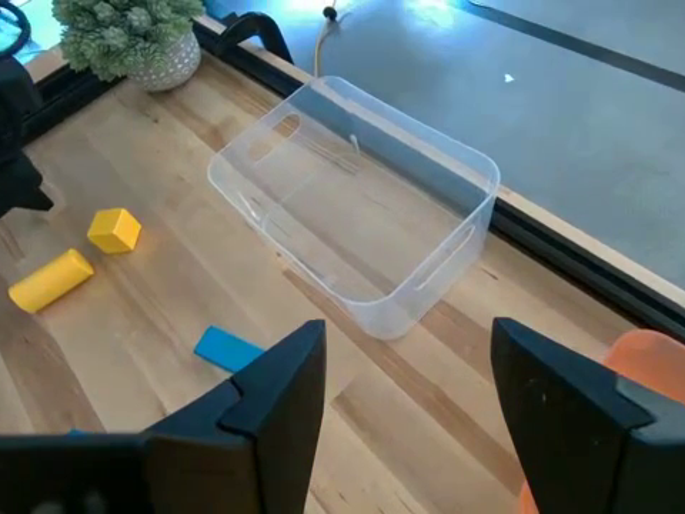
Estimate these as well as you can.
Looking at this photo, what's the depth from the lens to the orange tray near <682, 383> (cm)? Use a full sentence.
The orange tray near <682, 383> appears at a camera distance of 24.6 cm.
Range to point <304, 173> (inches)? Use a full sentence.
Measured from the camera, point <304, 173> is 17.9 in away.
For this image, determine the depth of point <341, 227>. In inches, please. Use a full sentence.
Point <341, 227> sits 16.1 in from the camera.
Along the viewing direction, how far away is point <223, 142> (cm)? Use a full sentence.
The camera sees point <223, 142> at a depth of 50.8 cm.
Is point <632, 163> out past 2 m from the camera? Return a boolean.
false
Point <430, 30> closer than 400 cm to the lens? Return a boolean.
true
